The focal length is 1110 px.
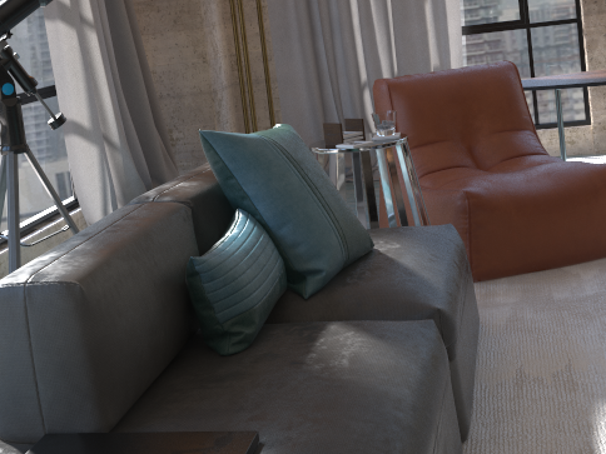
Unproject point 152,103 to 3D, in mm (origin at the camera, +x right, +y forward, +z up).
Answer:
(-868, 6327, 712)

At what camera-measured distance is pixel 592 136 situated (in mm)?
6891

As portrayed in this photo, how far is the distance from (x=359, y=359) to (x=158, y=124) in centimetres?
416

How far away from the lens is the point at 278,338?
259 cm

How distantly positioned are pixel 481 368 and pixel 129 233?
1.36 m

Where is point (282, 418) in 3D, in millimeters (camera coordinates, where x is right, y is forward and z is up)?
(-41, 2118, -355)

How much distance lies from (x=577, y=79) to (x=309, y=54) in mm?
1635

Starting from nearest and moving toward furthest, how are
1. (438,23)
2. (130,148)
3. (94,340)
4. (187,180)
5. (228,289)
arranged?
(94,340) → (228,289) → (187,180) → (130,148) → (438,23)

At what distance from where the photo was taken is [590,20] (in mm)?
6726

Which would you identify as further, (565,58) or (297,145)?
(565,58)

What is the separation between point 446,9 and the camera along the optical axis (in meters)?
6.65

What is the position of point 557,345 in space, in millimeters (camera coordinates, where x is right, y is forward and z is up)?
(766, 3513, -355)

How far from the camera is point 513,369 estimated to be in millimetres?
3349

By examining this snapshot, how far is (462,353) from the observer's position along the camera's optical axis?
9.91 feet

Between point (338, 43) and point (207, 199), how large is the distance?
4065mm

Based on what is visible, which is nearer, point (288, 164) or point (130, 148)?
point (288, 164)

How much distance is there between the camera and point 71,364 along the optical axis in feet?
6.89

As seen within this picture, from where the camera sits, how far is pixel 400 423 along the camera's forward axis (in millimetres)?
2136

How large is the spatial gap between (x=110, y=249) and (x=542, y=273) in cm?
241

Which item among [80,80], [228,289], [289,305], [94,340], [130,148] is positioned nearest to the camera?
[94,340]

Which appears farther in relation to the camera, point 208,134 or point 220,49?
point 220,49

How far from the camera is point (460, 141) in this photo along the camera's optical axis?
16.0 feet

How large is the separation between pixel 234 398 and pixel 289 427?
0.21 m
